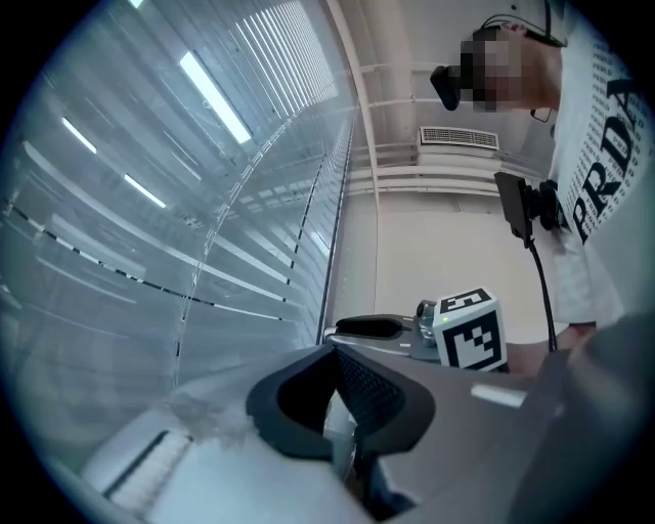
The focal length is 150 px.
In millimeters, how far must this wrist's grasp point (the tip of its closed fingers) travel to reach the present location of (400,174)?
1702

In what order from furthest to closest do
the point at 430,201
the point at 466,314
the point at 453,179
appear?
the point at 430,201
the point at 453,179
the point at 466,314

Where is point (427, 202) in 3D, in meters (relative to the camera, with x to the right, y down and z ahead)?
(1.246, -0.809, 1.745)

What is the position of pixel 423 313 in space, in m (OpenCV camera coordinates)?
(0.107, 0.058, 0.161)

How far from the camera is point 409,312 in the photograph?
4.291ft

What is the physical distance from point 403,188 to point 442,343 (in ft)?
5.783

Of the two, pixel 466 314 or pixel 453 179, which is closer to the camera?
pixel 466 314

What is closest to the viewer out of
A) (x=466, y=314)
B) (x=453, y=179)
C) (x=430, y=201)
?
(x=466, y=314)

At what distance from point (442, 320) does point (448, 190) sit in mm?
1954

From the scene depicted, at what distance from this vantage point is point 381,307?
1.391 meters

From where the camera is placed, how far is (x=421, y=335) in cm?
13.8

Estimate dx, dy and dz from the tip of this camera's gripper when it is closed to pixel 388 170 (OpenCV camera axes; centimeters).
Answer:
(55.5, -98.3, 123.2)

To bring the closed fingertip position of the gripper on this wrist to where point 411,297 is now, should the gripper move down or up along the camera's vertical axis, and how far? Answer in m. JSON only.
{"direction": "down", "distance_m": 0.262}

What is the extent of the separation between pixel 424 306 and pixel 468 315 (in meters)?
0.067

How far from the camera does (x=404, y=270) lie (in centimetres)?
147.2

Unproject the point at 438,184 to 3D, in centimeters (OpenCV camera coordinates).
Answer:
(113.2, -84.2, 133.7)

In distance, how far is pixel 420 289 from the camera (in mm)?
1362

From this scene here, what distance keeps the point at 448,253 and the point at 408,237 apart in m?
0.465

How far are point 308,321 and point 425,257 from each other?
163.0 centimetres

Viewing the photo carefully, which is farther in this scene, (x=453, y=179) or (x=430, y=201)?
(x=430, y=201)

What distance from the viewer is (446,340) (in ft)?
0.334

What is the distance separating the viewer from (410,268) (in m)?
1.461

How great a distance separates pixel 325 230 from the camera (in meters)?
0.239

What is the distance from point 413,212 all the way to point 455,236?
0.576m

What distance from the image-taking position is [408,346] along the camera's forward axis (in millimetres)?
136
